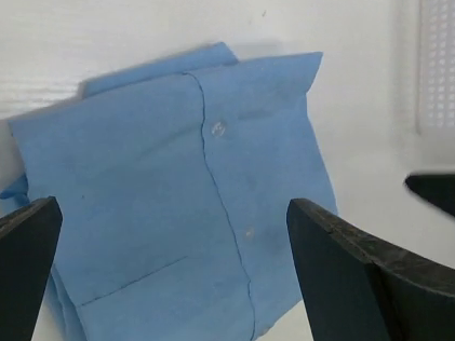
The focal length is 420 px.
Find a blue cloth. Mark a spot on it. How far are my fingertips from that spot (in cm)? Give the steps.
Where the fingertips would meet: at (172, 206), depth ~ 14.9 cm
Blue cloth: at (175, 169), depth ~ 30.2 cm
Ahead = object depth - fingertip depth = 30.2 - 14.9 = 15.3 cm
Right of the fingertips ~ -0.4 cm
Down from the fingertips ~ -0.9 cm
Straight-line distance = sqrt(ahead**2 + right**2 + down**2) = sqrt(15.3**2 + (-0.4)**2 + (-0.9)**2) = 15.3 cm
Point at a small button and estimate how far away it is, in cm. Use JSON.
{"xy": [218, 130], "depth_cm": 32.1}
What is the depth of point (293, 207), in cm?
14.2
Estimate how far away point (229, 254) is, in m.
0.329
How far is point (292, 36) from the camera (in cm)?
38.5
